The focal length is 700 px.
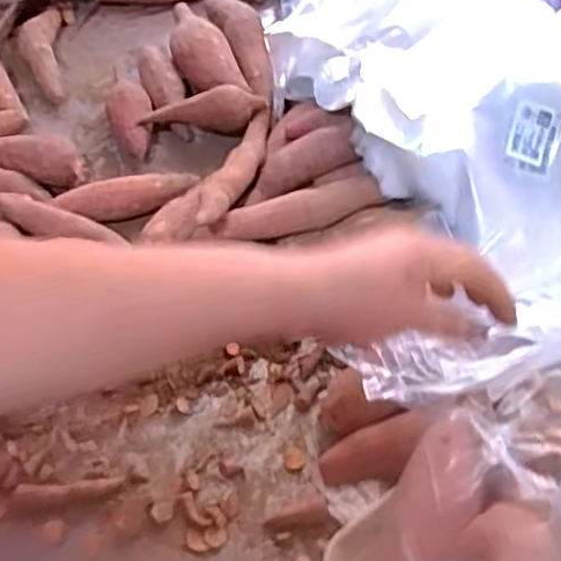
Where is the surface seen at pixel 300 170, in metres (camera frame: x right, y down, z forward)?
(0.020, -0.109, 0.686)

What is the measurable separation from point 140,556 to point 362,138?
404 millimetres

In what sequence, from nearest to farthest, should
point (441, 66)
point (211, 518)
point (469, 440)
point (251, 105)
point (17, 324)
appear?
point (17, 324)
point (469, 440)
point (211, 518)
point (441, 66)
point (251, 105)

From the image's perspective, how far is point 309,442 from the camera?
23.53 inches

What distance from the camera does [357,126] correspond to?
2.161ft

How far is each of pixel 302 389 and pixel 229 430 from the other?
2.83 inches

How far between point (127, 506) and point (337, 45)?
48.8cm

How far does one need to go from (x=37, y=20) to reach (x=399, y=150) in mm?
524

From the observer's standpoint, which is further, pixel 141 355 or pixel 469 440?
pixel 469 440

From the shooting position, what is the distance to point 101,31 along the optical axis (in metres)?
0.919

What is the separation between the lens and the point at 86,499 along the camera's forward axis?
56.6 centimetres

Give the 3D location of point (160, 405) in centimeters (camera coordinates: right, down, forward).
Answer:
(-10.1, 10.6, 61.5)

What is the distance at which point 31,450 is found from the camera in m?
0.596

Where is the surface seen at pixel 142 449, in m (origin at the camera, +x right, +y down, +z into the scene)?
(-0.112, 0.138, 0.595)

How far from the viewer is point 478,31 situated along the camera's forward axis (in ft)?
2.197

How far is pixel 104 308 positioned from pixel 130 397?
0.281 metres

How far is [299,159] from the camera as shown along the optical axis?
2.244 ft

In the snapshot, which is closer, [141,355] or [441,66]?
[141,355]

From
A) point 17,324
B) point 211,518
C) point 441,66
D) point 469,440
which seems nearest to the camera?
point 17,324

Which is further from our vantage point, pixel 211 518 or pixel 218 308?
pixel 211 518

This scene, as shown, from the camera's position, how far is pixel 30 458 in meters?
0.585

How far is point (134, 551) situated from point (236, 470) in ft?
0.311

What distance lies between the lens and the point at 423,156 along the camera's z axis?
0.643 m
